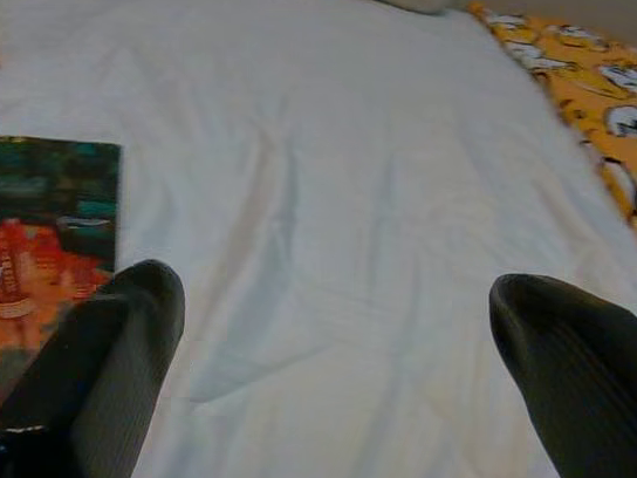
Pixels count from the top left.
How much is the distance from the book at (9, 248) to pixel (143, 189)? Answer: 98 millimetres
please estimate depth for pixel (561, 134) Answer: 588 millimetres
is the book at (9, 248) more distant from the lens than pixel (122, 301) Answer: yes
Could you estimate how far pixel (148, 307) is from the camera? Answer: 82 millimetres
How far does pixel (111, 230) lie from the point of view of this shot? Answer: 281 millimetres
Okay, how far behind pixel (205, 409) does pixel (143, 189) sit? Answer: 110 millimetres
What's the depth of pixel (449, 271) in this frame? Answer: 330 millimetres
In the actual world, pixel (205, 409) is how far from pixel (449, 271)? Answer: 191 millimetres
